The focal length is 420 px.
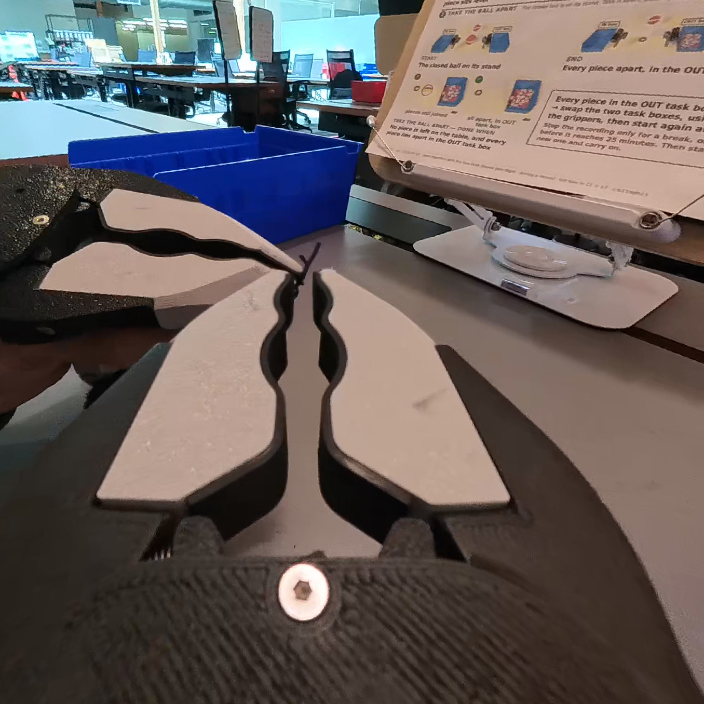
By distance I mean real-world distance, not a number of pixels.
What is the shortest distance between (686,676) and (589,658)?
0.50 inches

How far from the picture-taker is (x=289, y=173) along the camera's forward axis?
0.427m

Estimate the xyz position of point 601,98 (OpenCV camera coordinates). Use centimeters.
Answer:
(18.1, -19.0, 31.2)

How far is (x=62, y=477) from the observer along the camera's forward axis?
6.5 cm

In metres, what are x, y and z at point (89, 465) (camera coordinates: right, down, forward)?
(-0.044, 0.018, 0.067)

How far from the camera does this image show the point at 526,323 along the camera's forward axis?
377mm

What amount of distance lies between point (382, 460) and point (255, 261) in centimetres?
10.6

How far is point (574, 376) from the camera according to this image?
321 mm

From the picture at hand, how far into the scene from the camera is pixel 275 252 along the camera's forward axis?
164 mm

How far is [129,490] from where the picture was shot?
0.064 meters

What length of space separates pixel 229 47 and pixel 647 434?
10.057 ft

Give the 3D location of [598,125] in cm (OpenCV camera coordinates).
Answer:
(17.8, -16.9, 31.3)

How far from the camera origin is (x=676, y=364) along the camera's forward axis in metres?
0.346

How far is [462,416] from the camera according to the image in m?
0.083

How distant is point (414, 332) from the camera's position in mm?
102
